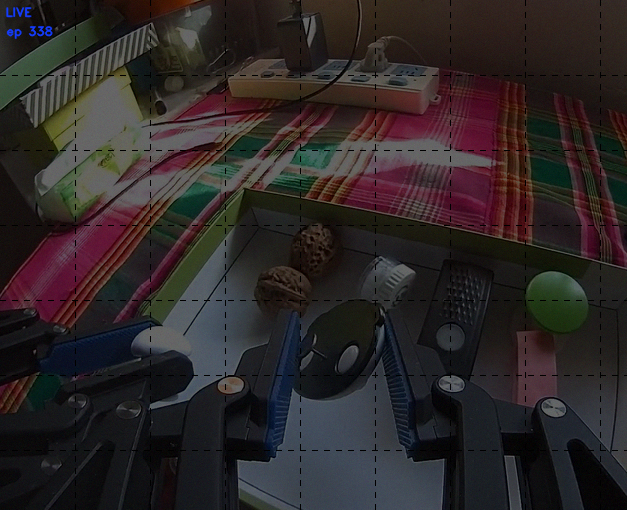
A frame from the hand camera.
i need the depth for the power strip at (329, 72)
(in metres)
0.332 m

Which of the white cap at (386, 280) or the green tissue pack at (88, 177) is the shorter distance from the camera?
the white cap

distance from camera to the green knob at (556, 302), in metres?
0.122 m

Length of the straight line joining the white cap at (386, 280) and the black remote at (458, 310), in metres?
0.036 m

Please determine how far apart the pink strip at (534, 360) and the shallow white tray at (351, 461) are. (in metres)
0.090 m

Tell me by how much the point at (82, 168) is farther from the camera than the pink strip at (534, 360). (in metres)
0.165 m

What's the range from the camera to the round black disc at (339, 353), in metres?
0.109 m

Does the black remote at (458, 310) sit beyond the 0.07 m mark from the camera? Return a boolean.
true

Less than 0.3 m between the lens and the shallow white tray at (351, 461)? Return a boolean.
true

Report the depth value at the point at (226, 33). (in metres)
0.463 m

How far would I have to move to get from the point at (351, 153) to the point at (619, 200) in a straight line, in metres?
0.228 m

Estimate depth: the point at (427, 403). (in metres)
0.073 m

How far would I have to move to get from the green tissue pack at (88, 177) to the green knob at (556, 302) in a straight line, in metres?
0.384 m

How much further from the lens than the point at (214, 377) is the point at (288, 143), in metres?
0.133 m

